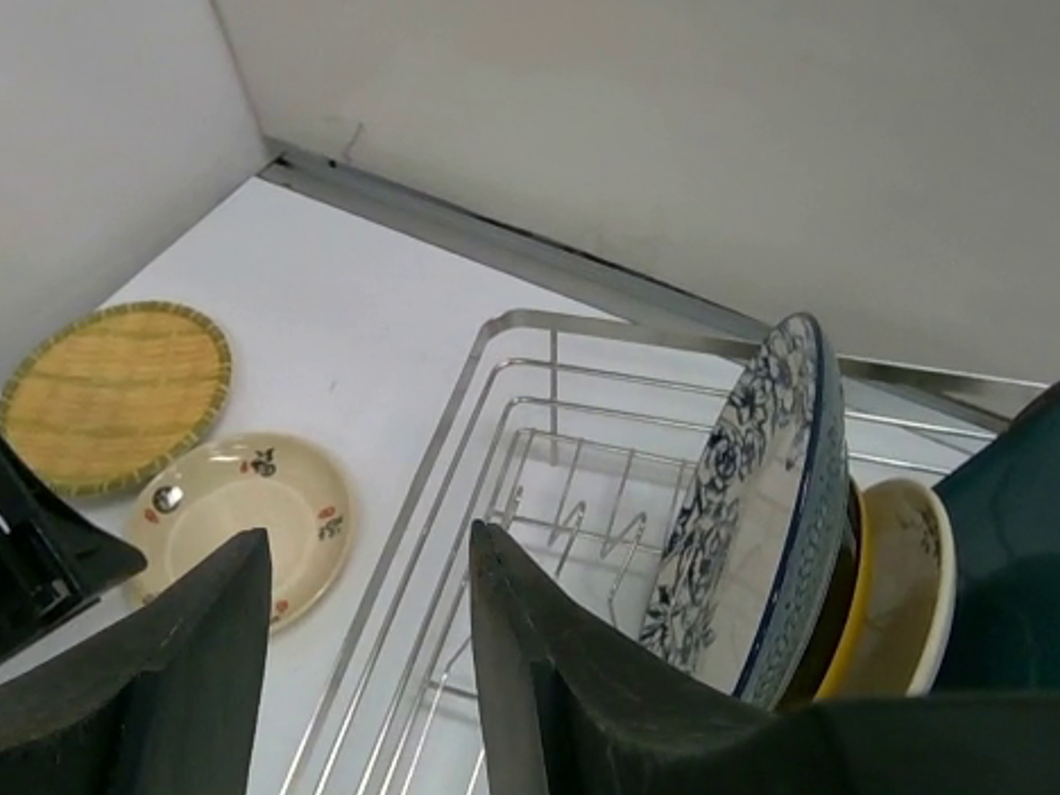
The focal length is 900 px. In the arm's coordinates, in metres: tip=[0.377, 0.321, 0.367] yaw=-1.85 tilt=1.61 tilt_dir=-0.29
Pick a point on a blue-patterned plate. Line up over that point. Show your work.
Blue-patterned plate: at (771, 506)
Where the gripper would land: below the picture
Offset right in the picture ~ 0.125 m
Offset up in the picture ~ 0.131 m
Picture right, in the arm's axes = (cos(yaw), sin(yaw)) = (cos(-1.85), sin(-1.85)) = (-0.276, -0.961)
Picture up, in the arm's axes = (-sin(yaw), cos(yaw)) = (0.961, -0.276)
Move = offset right * picture right + offset up * picture up = 0.125 * (-0.276, -0.961) + 0.131 * (0.961, -0.276) = (0.091, -0.156) m
New position = tip + move = (0.377, 0.321) + (0.091, -0.156) = (0.468, 0.165) m
Length of the move = sqrt(0.091**2 + (-0.156)**2) = 0.181 m
Lined up to begin with (within 0.02 m)? 0.181 >= 0.02, so no
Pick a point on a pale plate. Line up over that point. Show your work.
Pale plate: at (900, 587)
Where the gripper would land: below the picture
Offset right in the picture ~ 0.162 m
Offset up in the picture ~ 0.092 m
Picture right, in the arm's axes = (cos(yaw), sin(yaw)) = (cos(-1.85), sin(-1.85)) = (-0.276, -0.961)
Picture up, in the arm's axes = (-sin(yaw), cos(yaw)) = (0.961, -0.276)
Move = offset right * picture right + offset up * picture up = 0.162 * (-0.276, -0.961) + 0.092 * (0.961, -0.276) = (0.044, -0.181) m
New position = tip + move = (0.377, 0.321) + (0.044, -0.181) = (0.421, 0.140) m
Length of the move = sqrt(0.044**2 + (-0.181)**2) = 0.186 m
Lined up to begin with (within 0.02 m)? 0.186 >= 0.02, so no
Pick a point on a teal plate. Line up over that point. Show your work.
Teal plate: at (1043, 540)
Where the gripper would land: below the picture
Offset right in the picture ~ 0.211 m
Offset up in the picture ~ 0.099 m
Picture right, in the arm's axes = (cos(yaw), sin(yaw)) = (cos(-1.85), sin(-1.85)) = (-0.276, -0.961)
Picture up, in the arm's axes = (-sin(yaw), cos(yaw)) = (0.961, -0.276)
Move = offset right * picture right + offset up * picture up = 0.211 * (-0.276, -0.961) + 0.099 * (0.961, -0.276) = (0.037, -0.230) m
New position = tip + move = (0.377, 0.321) + (0.037, -0.230) = (0.414, 0.091) m
Length of the move = sqrt(0.037**2 + (-0.230)**2) = 0.233 m
Lined up to begin with (within 0.02 m)? 0.233 >= 0.02, so no
